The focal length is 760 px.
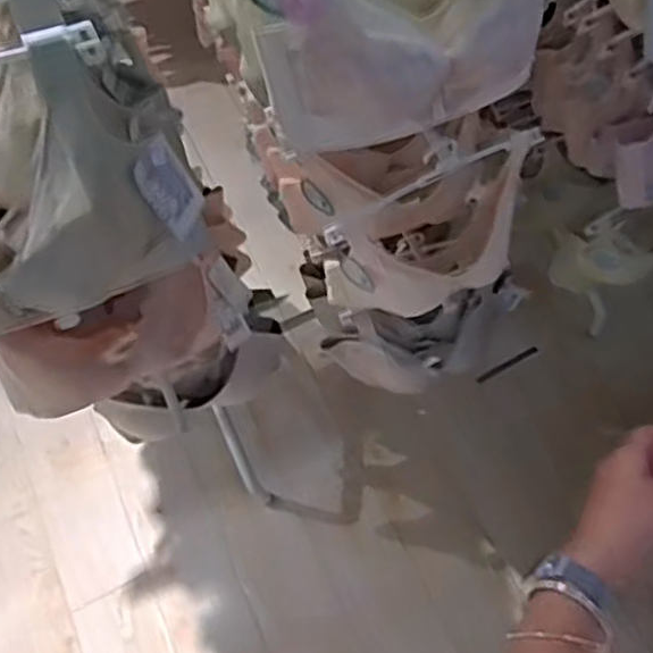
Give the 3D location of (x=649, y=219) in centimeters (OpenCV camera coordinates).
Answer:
(58.0, -19.2, 128.5)

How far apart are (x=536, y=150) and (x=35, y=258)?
85.4cm

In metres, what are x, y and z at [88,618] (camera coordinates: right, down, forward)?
(-0.414, 0.514, 1.521)

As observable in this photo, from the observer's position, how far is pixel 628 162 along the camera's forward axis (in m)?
0.898

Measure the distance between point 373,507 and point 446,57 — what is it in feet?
3.521

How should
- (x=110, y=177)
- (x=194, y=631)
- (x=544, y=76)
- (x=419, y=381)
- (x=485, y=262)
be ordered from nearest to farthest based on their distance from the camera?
(x=110, y=177) → (x=485, y=262) → (x=544, y=76) → (x=419, y=381) → (x=194, y=631)

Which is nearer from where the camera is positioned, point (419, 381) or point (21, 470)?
point (419, 381)

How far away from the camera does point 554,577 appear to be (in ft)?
1.689

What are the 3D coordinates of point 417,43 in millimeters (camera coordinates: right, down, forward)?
(71, -219, 562)

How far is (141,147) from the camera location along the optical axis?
58.7cm

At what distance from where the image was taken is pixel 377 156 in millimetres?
927

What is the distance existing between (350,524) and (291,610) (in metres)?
0.178

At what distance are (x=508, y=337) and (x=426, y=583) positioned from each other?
497mm

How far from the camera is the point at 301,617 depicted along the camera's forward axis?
57.72 inches

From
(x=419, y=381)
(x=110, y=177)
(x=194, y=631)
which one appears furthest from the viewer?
(x=194, y=631)

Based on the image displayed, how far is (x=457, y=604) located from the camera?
1.432 meters

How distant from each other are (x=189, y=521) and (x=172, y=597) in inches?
5.19

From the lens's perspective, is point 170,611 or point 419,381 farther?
point 170,611

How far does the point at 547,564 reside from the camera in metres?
0.524

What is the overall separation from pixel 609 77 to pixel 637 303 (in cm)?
73.7

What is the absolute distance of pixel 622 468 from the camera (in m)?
0.564

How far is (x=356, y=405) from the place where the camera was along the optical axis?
164.1cm

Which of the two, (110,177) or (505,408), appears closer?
(110,177)
